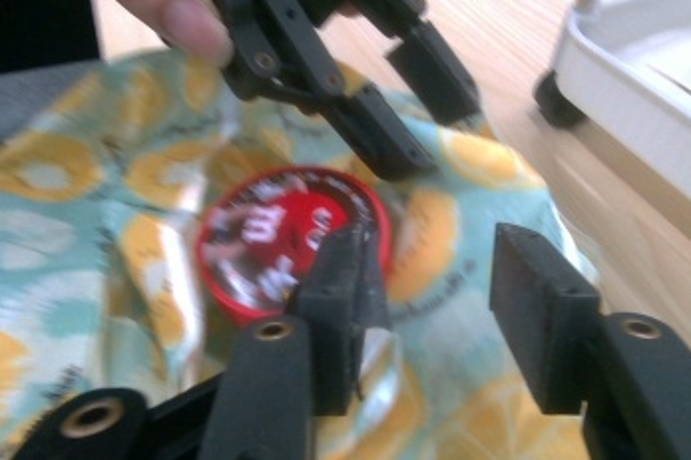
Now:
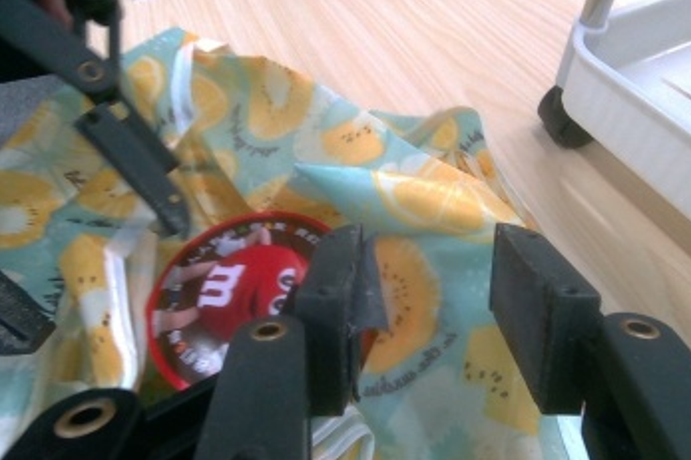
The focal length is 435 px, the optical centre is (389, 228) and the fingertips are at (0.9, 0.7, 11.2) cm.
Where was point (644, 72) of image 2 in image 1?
[632, 57]
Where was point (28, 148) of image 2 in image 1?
[72, 114]
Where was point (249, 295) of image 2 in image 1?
[289, 232]
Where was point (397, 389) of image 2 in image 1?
[425, 313]
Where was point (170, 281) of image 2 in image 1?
[216, 222]
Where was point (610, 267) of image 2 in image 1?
[601, 234]
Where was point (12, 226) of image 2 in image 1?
[55, 182]
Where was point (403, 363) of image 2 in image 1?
[426, 288]
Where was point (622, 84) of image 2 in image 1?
[618, 66]
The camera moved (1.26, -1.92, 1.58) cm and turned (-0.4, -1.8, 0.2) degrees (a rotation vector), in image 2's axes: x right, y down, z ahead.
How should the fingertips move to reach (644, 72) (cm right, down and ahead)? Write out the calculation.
Match in image 1: (632, 57)
Lens distortion: small
With the camera's turn undone = (632, 57) rotated by (0.4, 1.8, -0.2) degrees = (650, 49)
Disparity in y = 49 - 72 = -23 px
Pixels from centre = 49 - 228 = -179 px
Depth = (focal length · move down - pixels from centre · move ahead) / disparity = (435 · (-1.92) - (-179) · 1.58) / (-23) = (-835.2 - (-282.82)) / (-23) = -552.38 / (-23) = 24.0 cm
Right of the camera ≈ 14.2 cm
Down from the camera ≈ -8.7 cm
Offset = (right, down, depth) - fingertips = (14.2, -8.7, 24.0) - (0.9, 0.7, 11.2) = (13.3, -9.4, 12.8) cm
Between the fingers? no
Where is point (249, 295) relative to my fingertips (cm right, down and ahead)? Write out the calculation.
Match in image 1: (289, 232)
Lens distortion: small
With the camera's turn undone = (289, 232) rotated by (0.4, 1.8, -0.2) degrees = (303, 229)
Disparity in y = 229 - 295 = -66 px
Pixels from centre = 229 - 228 = 1 px
Depth = (focal length · move down - pixels from centre · move ahead) / disparity = (435 · (-1.92) - 1 · 1.58) / (-66) = (-835.2 - 1.58) / (-66) = -836.78 / (-66) = 12.7 cm
Right of the camera = (x - centre x) · depth / focal length = (249 - 389) · 12.7 / 435 = -4.1 cm
Down from the camera = (y - centre y) · depth / focal length = (295 - 228) · 12.7 / 435 = 2.0 cm
Offset = (right, down, depth) - fingertips = (-4.1, 2.0, 12.7) - (0.9, 0.7, 11.2) = (-5.0, 1.3, 1.5) cm
Between the fingers? maybe
